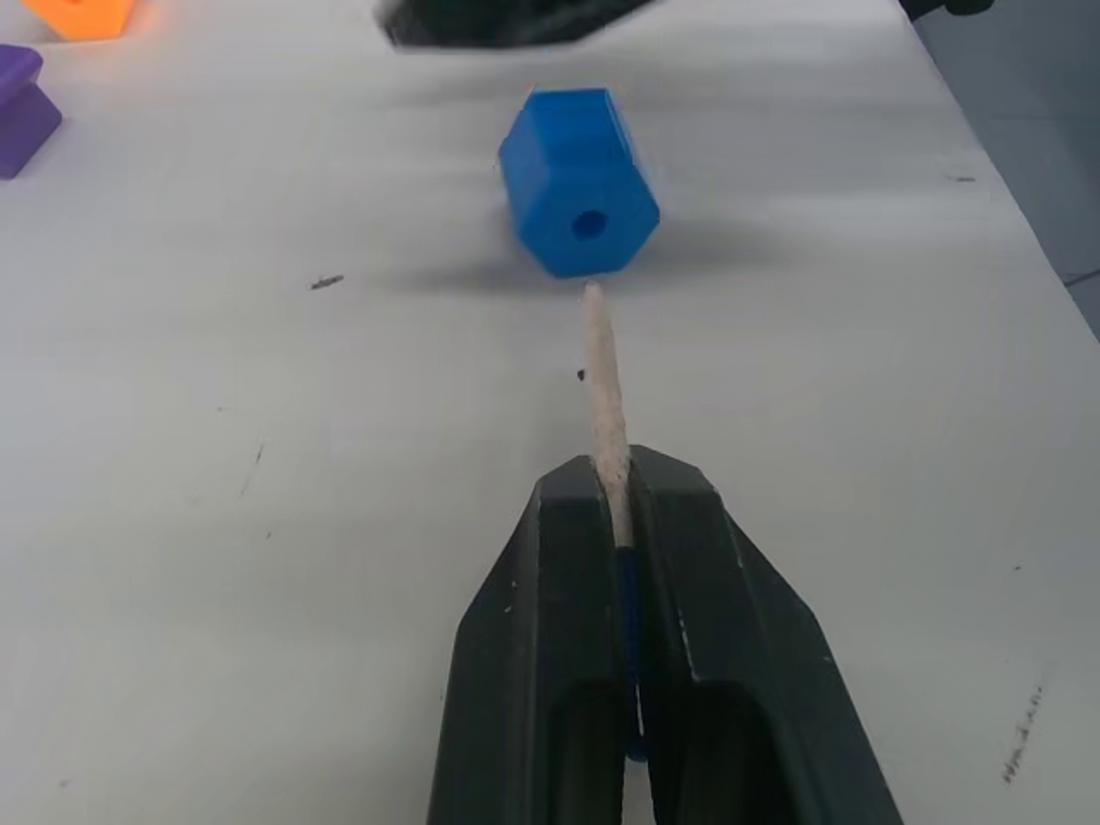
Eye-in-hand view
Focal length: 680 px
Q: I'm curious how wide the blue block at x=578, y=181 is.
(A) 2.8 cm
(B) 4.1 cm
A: A
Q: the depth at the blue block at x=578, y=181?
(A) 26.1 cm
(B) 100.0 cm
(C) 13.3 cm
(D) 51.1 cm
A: C
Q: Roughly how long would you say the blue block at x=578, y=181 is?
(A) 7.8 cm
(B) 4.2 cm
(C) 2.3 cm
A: B
